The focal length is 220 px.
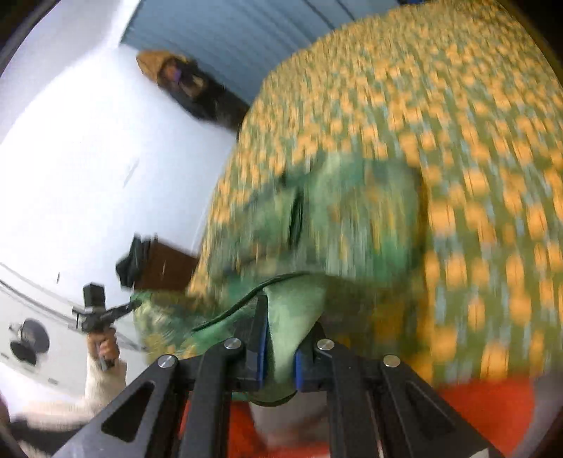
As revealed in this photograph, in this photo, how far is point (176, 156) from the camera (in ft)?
6.47

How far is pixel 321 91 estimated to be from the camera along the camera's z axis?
2.225ft

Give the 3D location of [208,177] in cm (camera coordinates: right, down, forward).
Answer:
(-76.8, -74.0, 225.1)

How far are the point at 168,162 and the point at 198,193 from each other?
47.2 centimetres

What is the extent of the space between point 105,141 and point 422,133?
233.5cm

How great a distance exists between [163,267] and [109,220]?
0.80 metres

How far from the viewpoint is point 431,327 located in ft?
0.69

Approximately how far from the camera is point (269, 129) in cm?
83.8

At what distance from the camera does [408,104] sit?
1.229 feet

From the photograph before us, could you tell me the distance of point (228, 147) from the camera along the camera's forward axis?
2439 mm

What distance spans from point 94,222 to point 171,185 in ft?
2.83

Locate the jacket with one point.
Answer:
(352, 218)

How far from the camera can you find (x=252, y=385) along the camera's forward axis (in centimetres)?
6.8

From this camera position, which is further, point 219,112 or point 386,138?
point 219,112

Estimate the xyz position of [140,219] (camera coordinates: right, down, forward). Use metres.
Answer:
(-1.275, -0.225, 1.704)

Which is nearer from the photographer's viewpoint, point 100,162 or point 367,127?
point 367,127

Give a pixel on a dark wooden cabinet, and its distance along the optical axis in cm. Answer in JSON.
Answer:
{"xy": [165, 264], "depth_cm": 137.7}

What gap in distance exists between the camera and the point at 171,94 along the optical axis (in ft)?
5.79

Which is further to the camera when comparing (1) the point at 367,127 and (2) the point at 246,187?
(2) the point at 246,187
